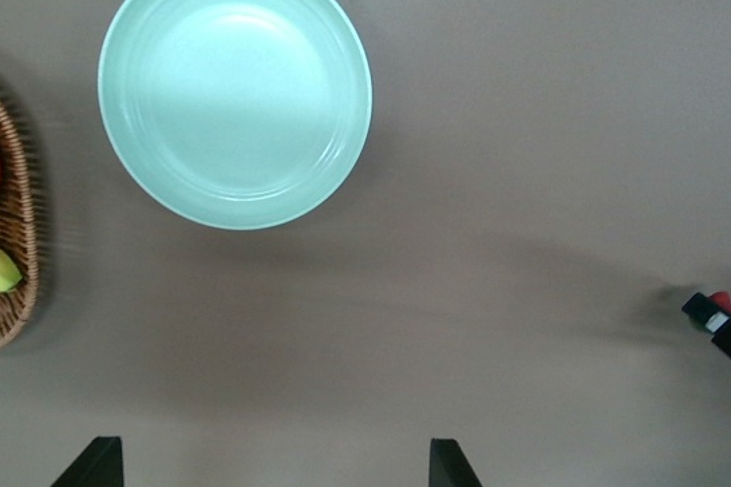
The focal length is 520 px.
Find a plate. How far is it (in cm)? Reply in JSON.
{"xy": [236, 83], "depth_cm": 39.5}
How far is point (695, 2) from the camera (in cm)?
39.2
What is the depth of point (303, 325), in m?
0.49
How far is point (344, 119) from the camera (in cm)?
40.4
